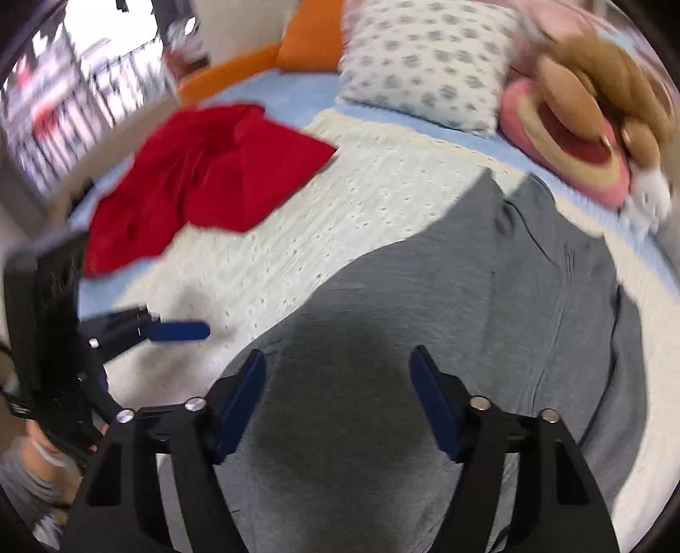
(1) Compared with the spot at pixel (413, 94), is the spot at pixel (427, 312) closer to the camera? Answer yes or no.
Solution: yes
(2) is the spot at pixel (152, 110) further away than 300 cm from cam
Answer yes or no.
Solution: no
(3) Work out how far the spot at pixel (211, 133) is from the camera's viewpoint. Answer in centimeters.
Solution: Roughly 43.6 cm from the viewpoint.
